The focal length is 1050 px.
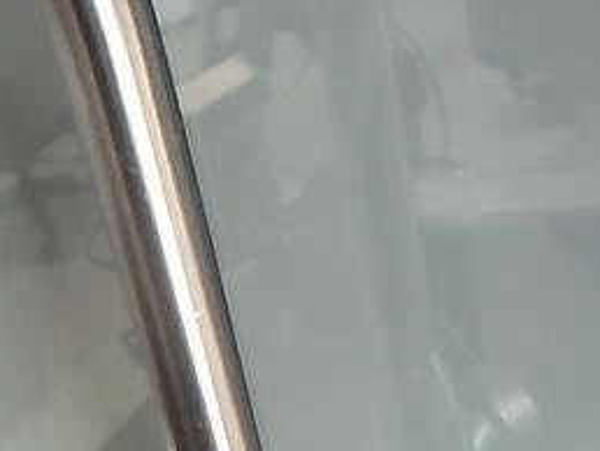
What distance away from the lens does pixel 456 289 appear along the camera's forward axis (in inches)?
11.93

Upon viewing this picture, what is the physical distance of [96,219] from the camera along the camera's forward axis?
13.31 inches

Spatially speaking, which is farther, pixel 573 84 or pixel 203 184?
pixel 203 184

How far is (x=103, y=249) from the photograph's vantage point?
0.34 meters

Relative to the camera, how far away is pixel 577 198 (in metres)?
0.28

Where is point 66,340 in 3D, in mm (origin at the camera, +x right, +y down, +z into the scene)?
(-83, 40, 367)

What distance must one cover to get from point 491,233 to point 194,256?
0.290ft

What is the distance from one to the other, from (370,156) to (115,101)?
87 millimetres

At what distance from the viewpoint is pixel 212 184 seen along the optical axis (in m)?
0.32

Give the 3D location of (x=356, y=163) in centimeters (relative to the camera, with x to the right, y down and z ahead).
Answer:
(1.6, -1.7, 29.9)

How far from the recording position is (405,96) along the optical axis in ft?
0.94

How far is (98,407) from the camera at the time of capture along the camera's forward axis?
37.5 cm

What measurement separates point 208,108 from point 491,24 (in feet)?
0.27

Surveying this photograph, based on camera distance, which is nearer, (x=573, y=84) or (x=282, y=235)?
(x=573, y=84)

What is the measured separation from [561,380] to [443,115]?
0.08m

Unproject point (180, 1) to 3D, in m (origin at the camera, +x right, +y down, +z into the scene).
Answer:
(-0.033, -0.061, 0.299)

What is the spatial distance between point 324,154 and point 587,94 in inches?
2.78

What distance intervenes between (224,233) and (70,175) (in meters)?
0.05

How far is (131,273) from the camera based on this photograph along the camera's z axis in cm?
25.1

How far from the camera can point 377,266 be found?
12.10 inches
